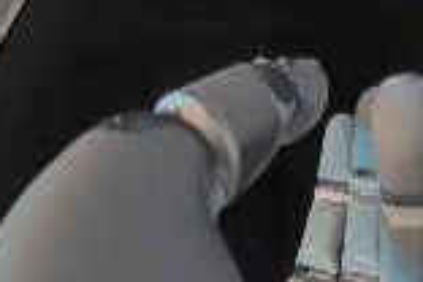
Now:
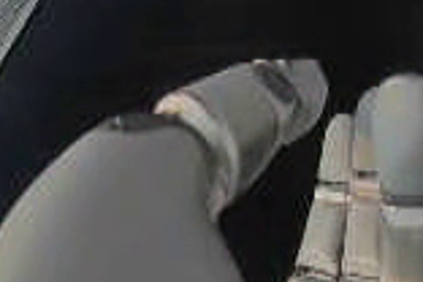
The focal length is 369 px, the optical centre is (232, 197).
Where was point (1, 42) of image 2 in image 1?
out of view
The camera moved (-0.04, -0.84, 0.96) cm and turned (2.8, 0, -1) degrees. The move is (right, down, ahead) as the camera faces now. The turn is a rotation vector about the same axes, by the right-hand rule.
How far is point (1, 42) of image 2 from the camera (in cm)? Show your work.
Match in image 1: out of view, so can't triangulate
Depth by eye ≈ 136.5 cm
